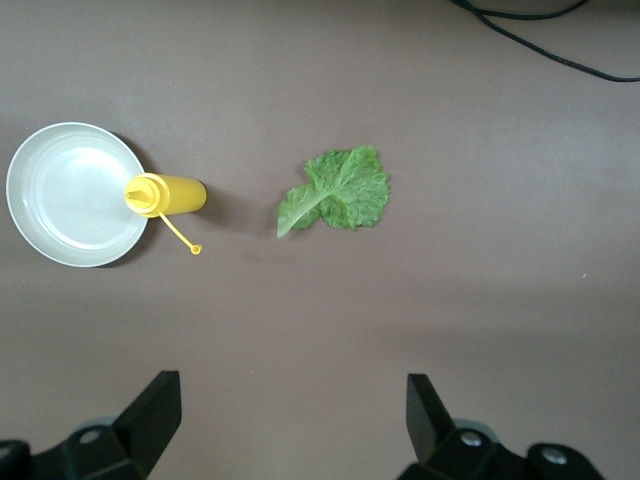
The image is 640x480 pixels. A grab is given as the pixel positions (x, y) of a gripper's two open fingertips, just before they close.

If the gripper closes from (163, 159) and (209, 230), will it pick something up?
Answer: No

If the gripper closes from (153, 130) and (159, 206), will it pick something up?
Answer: No

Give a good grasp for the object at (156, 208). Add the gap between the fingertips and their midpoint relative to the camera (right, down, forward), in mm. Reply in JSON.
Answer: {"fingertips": [[146, 158], [155, 233]], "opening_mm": 80, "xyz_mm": [-182, -48, 411]}

